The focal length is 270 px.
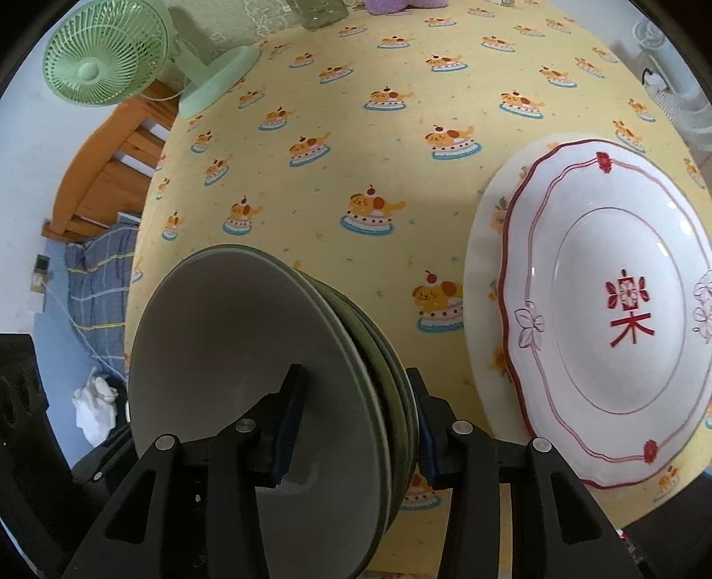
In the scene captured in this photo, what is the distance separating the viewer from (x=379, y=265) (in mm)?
167

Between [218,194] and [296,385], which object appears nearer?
[296,385]

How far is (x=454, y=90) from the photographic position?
167mm

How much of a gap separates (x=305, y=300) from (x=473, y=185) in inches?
5.68

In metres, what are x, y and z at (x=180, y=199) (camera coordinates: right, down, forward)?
(-0.202, -0.124, 0.256)

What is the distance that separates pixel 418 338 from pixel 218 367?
11.0 centimetres

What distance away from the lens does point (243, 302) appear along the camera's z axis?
10.8cm

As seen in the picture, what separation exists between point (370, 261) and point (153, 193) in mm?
341

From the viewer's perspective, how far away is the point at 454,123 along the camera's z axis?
164 mm

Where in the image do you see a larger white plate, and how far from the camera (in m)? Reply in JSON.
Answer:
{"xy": [482, 267], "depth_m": 0.107}

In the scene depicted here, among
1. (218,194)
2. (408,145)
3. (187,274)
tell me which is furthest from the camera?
(218,194)

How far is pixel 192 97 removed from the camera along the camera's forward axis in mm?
290

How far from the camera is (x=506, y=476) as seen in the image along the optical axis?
0.062 metres

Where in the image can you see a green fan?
[106, 53]

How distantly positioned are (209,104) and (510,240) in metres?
0.439

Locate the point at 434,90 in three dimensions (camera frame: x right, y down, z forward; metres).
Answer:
(0.069, -0.183, 0.173)

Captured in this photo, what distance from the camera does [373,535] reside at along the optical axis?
0.058m

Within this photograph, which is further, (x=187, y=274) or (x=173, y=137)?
(x=173, y=137)

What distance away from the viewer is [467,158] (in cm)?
15.7
